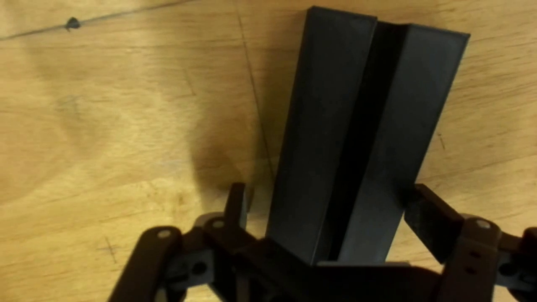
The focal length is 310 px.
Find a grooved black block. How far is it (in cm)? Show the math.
Pixel: (377, 66)
Edge pixels: (286, 129), (424, 155)
Size in pixels = √((424 − 286)² + (155 − 129)²) = 140 px
Physical size ≈ 6.1 cm
Distance from the camera = focal length × physical size ÷ size in pixels = 310 × 6.1 ÷ 140 = 13.5 cm
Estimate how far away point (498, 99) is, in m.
0.147
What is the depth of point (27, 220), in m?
0.164
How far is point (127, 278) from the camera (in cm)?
8.8
